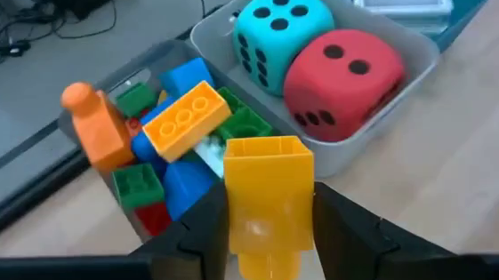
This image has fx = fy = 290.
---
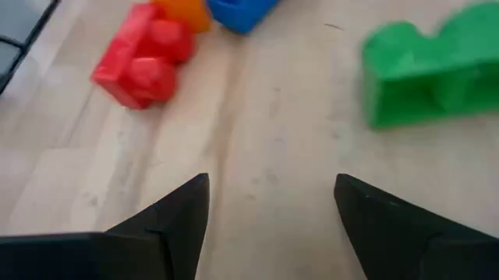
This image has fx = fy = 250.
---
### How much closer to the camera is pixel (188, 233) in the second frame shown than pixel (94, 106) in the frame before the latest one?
165 millimeters

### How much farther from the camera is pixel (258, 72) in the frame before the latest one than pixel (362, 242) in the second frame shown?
226 millimeters

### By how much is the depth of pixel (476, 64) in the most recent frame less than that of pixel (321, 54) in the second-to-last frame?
161 millimeters

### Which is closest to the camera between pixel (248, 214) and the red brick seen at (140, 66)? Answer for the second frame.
Pixel (248, 214)

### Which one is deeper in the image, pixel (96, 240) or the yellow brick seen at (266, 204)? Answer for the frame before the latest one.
Pixel (96, 240)

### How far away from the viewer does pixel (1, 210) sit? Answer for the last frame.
Approx. 153 millimeters

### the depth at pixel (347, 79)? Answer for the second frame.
Approx. 129 millimeters

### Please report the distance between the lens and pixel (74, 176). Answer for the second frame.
Approx. 149 millimeters

